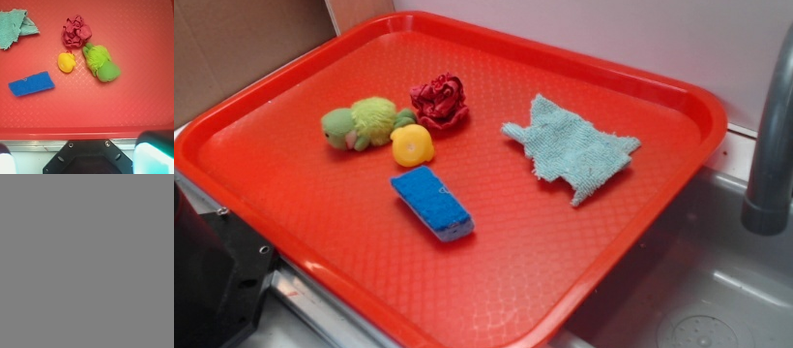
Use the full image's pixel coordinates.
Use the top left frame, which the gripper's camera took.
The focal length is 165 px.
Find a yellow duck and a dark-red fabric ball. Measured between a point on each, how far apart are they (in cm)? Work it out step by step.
Yellow duck: pixel (66, 62), depth: about 26.7 cm
Dark-red fabric ball: pixel (76, 31), depth: about 26.3 cm
Offset in the image plane: about 5.2 cm
Depth offset = 26.7 - 26.3 = 0.4 cm
Distance = sqrt(offset in the image plane^2 + depth offset^2) = sqrt(5.2^2 + 0.4^2) = 5.2 cm
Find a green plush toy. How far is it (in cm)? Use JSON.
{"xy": [100, 64], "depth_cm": 25.9}
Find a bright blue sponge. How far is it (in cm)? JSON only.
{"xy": [31, 83], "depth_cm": 26.8}
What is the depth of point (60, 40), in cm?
28.9
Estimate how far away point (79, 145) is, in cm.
26.7
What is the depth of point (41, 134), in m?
0.270
